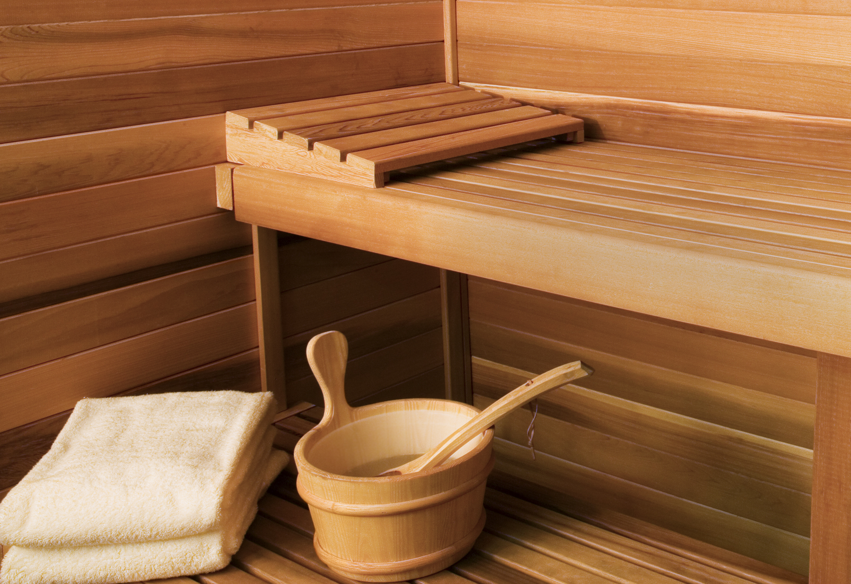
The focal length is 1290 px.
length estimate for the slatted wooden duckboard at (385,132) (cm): 50.9
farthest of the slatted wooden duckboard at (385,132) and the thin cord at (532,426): slatted wooden duckboard
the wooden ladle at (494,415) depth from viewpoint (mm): 1595
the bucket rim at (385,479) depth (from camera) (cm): 149.7
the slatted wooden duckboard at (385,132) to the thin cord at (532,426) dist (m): 0.502
